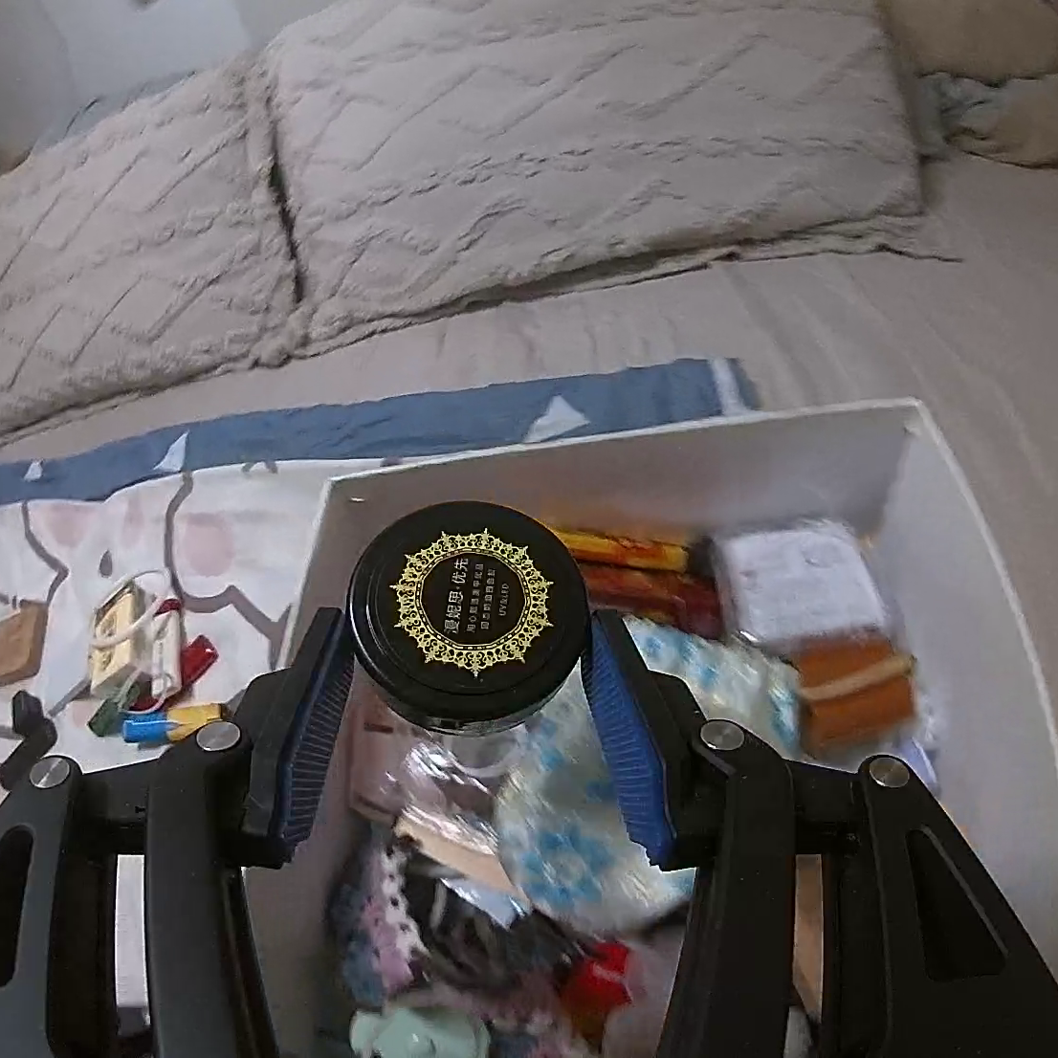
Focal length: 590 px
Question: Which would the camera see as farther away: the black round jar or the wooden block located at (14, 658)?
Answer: The wooden block

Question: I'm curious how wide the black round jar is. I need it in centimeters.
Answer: ~4.7 centimeters

